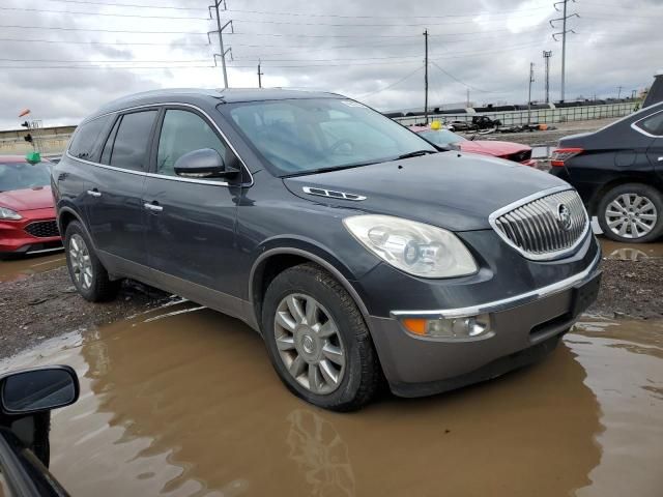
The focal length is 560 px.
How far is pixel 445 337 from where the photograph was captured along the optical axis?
2525 mm

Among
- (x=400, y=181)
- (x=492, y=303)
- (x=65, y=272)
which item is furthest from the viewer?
(x=65, y=272)

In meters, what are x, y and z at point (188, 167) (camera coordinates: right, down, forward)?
(-0.84, -0.48, 3.26)

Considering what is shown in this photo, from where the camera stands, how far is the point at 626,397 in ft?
9.59

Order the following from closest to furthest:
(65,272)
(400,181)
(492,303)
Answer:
(492,303) < (400,181) < (65,272)

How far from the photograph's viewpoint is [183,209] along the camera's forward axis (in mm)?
3684

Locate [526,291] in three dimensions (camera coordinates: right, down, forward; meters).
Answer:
(0.91, 0.20, 2.59)

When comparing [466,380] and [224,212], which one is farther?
[224,212]

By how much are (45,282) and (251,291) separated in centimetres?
436

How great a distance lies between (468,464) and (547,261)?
1036 mm

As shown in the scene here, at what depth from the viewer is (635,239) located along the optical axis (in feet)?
20.0

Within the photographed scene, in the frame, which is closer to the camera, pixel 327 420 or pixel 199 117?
pixel 327 420

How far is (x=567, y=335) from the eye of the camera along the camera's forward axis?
147 inches

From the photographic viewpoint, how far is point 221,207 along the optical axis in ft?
11.2

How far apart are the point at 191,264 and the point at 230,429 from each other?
1.21 meters

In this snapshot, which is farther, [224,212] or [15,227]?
[15,227]

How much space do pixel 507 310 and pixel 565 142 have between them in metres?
4.87

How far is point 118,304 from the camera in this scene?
17.6 feet

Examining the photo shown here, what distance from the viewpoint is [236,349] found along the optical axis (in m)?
4.01

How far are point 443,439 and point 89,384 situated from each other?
7.80ft

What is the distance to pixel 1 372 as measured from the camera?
4039mm

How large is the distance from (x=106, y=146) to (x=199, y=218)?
181 centimetres

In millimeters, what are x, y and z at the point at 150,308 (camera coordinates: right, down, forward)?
(-1686, 555, 5195)
